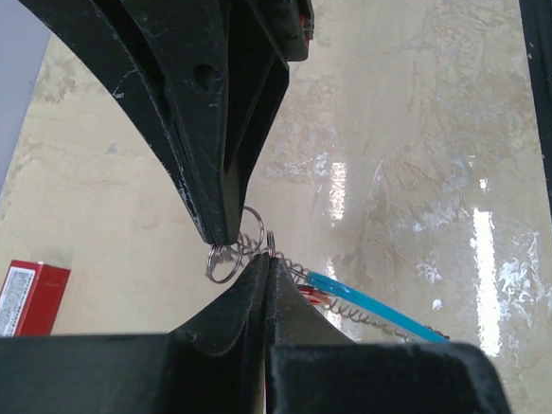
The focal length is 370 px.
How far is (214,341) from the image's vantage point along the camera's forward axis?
7.0 cm

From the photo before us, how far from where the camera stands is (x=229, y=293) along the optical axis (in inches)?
4.07

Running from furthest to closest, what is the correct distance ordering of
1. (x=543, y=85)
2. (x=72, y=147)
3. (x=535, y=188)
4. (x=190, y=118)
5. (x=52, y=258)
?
(x=72, y=147), (x=52, y=258), (x=543, y=85), (x=535, y=188), (x=190, y=118)

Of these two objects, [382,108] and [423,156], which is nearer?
[423,156]

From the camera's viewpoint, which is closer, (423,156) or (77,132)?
(423,156)

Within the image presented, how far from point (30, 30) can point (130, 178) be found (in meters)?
0.335

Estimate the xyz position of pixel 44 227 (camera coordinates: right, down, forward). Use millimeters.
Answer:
(-314, 28, 510)

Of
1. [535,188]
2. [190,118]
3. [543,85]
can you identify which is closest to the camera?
[190,118]

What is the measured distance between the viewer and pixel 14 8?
0.577 m

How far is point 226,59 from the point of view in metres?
0.097

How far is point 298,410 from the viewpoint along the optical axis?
0.098 feet

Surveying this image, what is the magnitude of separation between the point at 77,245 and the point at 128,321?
13.1 centimetres

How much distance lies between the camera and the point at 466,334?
333 mm

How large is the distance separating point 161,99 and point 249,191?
0.326 m

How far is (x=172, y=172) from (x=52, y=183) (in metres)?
0.485

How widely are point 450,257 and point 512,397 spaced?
0.128 meters

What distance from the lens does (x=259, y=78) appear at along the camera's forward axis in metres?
0.136

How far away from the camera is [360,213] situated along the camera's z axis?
15.52 inches

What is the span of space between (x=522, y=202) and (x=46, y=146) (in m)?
0.623

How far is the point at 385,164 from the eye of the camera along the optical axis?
402 millimetres

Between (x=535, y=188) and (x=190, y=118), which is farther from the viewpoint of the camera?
(x=535, y=188)

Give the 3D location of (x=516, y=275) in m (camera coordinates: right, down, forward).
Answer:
(0.226, 0.064, 0.336)

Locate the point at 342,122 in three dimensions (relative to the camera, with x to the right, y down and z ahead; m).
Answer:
(0.078, -0.099, 0.432)
